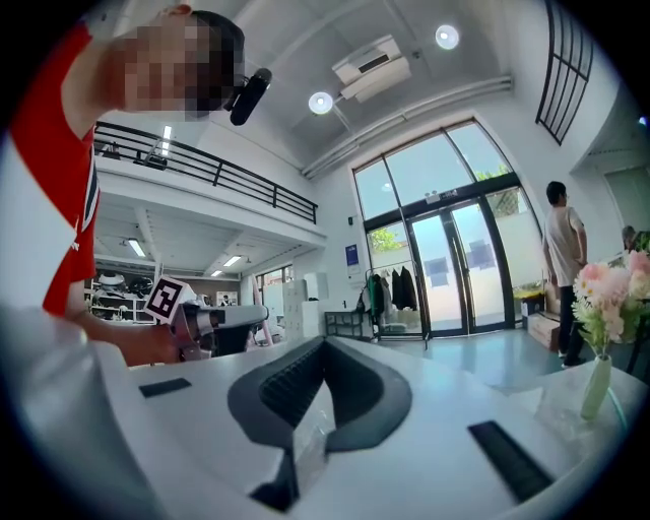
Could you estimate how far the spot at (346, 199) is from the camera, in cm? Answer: 367.5 centimetres
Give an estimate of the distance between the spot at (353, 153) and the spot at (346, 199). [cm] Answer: 144.2 centimetres
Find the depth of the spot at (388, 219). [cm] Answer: 320.7 centimetres
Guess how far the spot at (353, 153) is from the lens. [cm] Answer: 370.9 centimetres
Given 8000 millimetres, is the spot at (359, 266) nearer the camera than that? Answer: yes
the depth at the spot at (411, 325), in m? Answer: 2.746 metres
